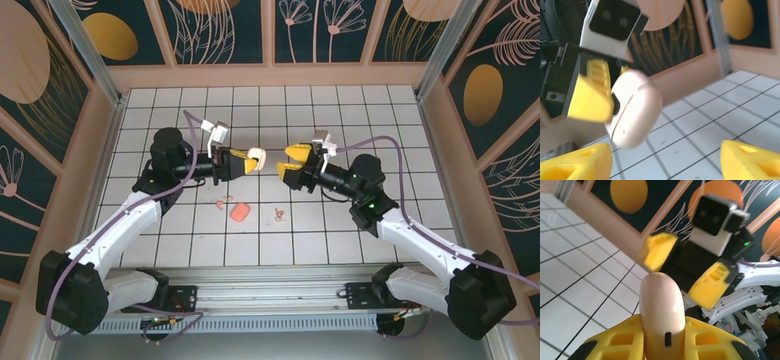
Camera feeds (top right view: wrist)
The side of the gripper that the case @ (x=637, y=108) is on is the left.
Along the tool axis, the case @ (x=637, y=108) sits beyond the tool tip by 0.033m.
